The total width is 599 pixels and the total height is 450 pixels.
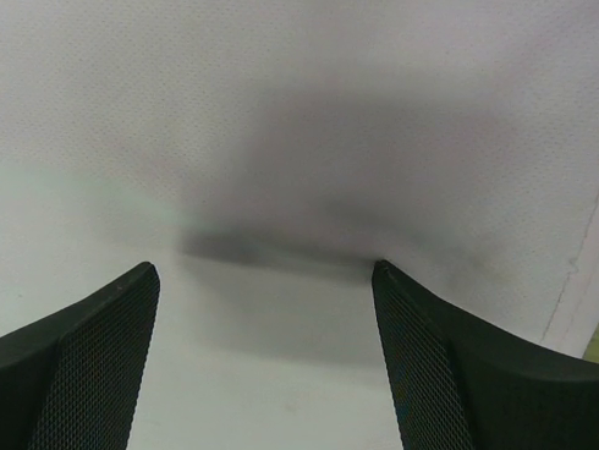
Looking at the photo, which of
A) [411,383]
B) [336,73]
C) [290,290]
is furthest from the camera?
[290,290]

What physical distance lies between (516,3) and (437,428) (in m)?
0.10

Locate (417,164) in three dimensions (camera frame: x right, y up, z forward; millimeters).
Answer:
(33, 17, 135)

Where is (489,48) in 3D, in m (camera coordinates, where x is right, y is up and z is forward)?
(0.047, 0.044, 0.119)

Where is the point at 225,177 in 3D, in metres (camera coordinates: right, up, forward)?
(-0.023, 0.014, 0.146)

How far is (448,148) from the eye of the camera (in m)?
0.13

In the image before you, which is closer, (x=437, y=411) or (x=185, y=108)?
(x=437, y=411)

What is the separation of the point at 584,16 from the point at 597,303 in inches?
3.25

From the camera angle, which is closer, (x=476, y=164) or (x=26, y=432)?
(x=26, y=432)

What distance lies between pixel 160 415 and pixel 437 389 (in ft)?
0.48

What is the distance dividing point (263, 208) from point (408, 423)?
7.3 centimetres

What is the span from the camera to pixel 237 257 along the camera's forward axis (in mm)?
159

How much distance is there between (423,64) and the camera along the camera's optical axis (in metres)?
0.12

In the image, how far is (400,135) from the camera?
0.434 feet

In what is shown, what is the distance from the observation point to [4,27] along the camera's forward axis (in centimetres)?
13.5

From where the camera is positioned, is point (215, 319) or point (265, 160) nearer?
point (265, 160)

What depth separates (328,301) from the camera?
0.528 feet

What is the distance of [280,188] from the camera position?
5.72 inches

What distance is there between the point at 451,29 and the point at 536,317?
9.1cm

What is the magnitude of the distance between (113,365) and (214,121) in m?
0.07

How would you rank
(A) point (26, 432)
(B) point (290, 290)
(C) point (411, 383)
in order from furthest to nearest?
(B) point (290, 290)
(C) point (411, 383)
(A) point (26, 432)

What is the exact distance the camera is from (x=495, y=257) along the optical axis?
14.4 cm

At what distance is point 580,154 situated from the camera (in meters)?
0.13
